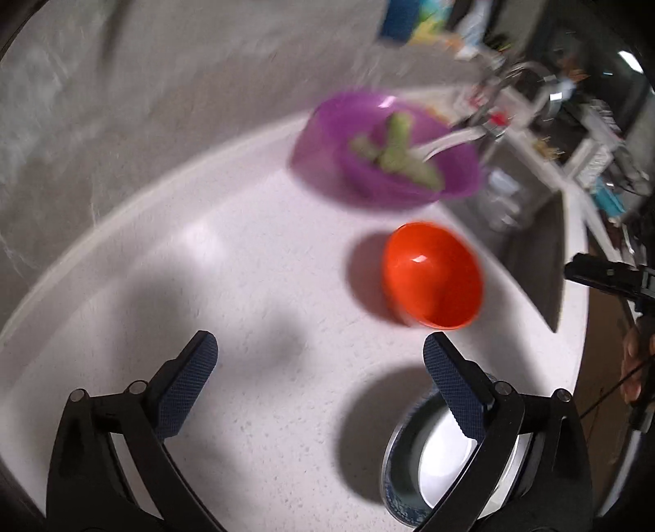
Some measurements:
[request] Give me the range from the camera to the spot at pixel column 468, row 319. Use meters. No need to be exact. Digits only.
[reply] 0.20
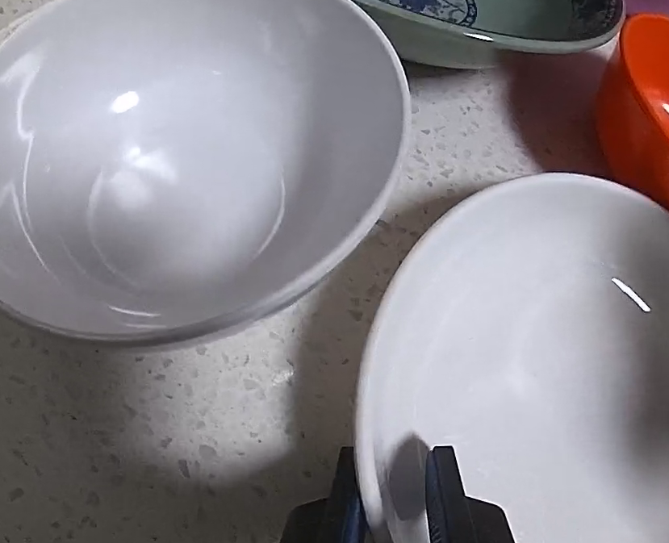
[request] Give me the range from the camera to the spot at pixel column 161, row 227. Use meters. No need to be exact. Digits only.
[reply] 0.17
